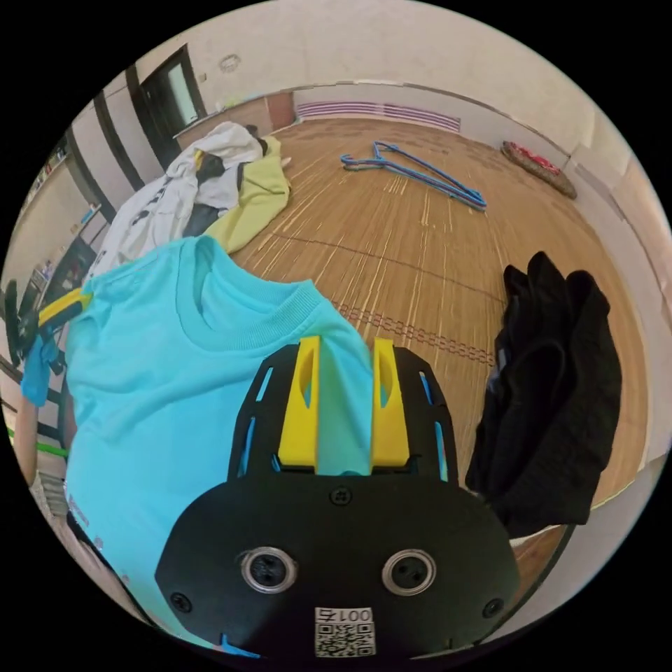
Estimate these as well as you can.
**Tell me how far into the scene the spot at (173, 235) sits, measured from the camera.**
It's 26.5 centimeters away.

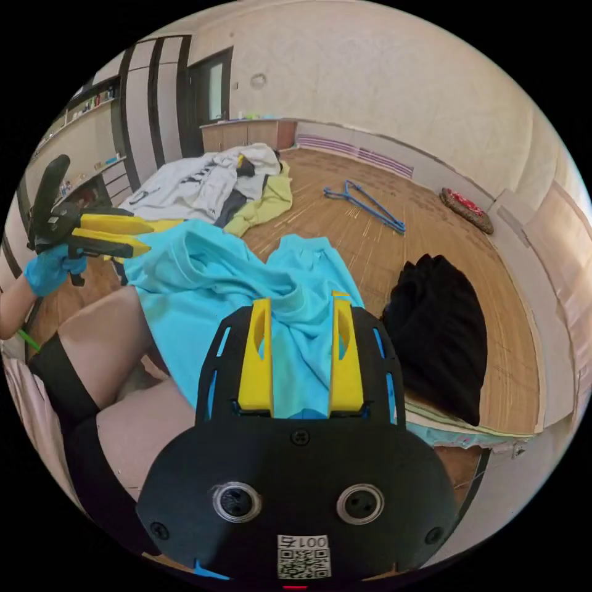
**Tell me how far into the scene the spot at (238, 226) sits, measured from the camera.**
It's 41.2 centimeters away.

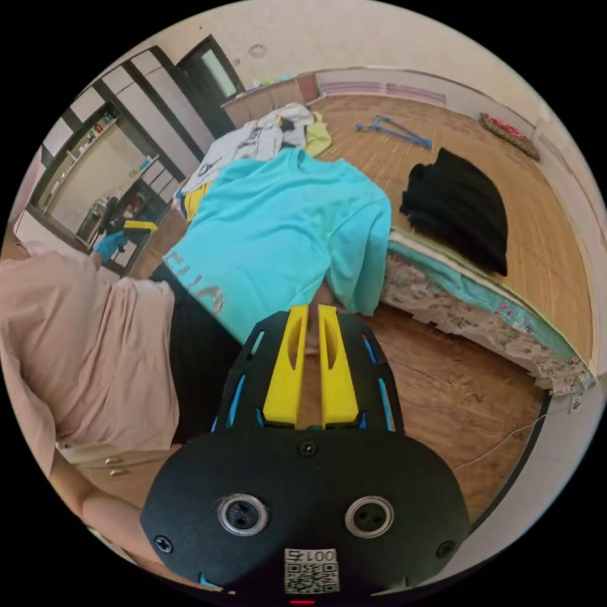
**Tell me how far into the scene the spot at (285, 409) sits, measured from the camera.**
It's 6.0 centimeters away.

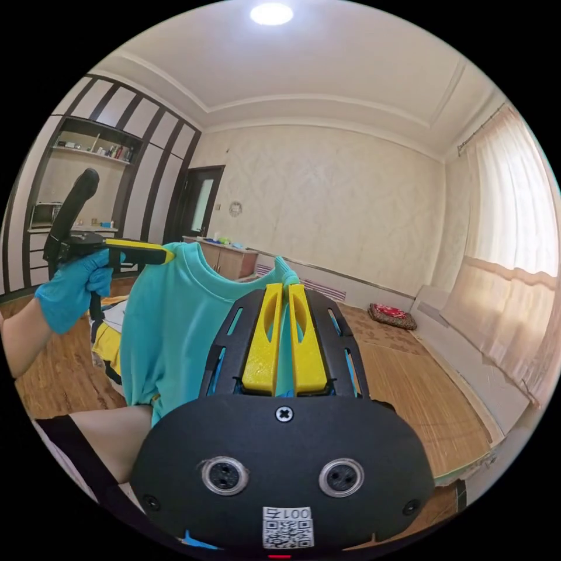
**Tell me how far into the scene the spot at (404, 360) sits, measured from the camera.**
It's 91.7 centimeters away.

